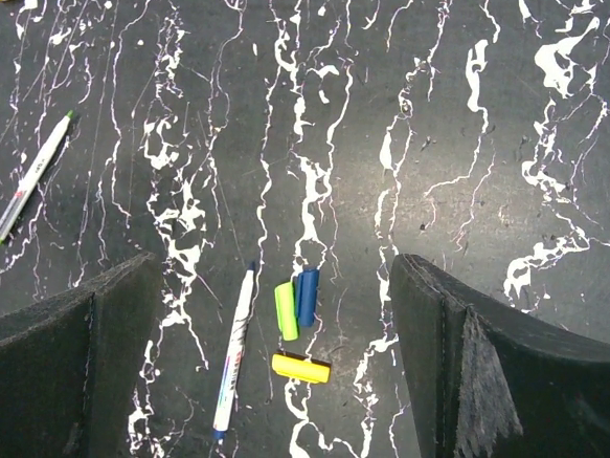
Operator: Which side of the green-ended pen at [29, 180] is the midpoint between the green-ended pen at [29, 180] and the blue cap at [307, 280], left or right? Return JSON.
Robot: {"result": "right"}
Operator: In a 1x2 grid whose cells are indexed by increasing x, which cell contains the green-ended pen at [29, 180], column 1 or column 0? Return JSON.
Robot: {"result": "column 0"}
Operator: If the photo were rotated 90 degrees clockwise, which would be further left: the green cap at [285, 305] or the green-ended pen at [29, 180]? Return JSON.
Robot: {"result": "the green cap"}
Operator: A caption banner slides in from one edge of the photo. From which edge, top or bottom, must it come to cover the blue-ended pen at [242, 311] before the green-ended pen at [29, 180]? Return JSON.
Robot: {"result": "bottom"}
